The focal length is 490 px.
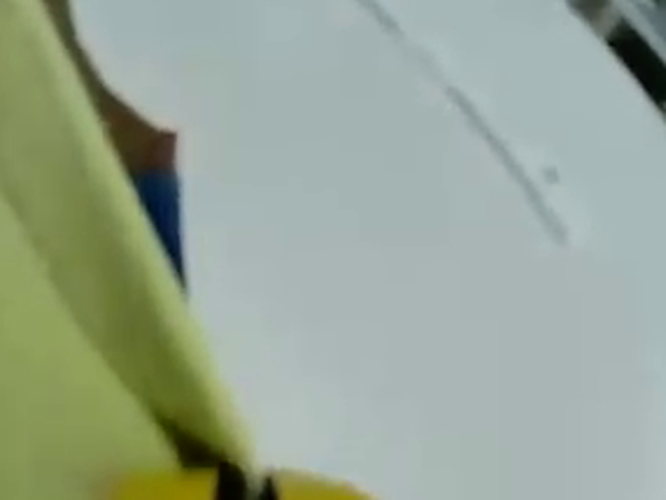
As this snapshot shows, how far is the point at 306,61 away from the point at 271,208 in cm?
10.0

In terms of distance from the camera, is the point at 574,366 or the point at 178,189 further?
the point at 574,366

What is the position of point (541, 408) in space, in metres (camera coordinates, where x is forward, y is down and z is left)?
(0.199, 0.070, -0.096)

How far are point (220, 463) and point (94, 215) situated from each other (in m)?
0.076

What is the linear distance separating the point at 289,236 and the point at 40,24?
0.123 meters

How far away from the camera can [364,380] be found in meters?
0.162

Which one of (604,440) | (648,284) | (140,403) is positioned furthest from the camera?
(648,284)

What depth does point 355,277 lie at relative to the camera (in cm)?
18.1

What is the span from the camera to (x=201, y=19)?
21.6 centimetres

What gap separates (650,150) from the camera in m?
0.518

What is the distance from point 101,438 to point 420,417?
0.352 ft

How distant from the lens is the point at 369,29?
0.945 ft

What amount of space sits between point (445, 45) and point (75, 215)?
0.294 metres

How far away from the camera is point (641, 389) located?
0.253 meters

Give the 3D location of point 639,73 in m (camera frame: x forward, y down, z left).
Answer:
(2.473, -1.046, -1.960)

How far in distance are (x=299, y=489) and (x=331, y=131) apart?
159 millimetres

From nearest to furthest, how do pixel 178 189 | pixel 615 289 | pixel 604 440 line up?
pixel 178 189, pixel 604 440, pixel 615 289

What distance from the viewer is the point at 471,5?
0.419m

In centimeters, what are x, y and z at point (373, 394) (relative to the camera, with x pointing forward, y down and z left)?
(16.1, 4.8, -1.5)

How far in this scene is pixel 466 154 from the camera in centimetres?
26.4

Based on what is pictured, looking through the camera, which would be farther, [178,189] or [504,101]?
[504,101]

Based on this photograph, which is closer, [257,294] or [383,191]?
[257,294]

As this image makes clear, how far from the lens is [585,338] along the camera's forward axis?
0.241m
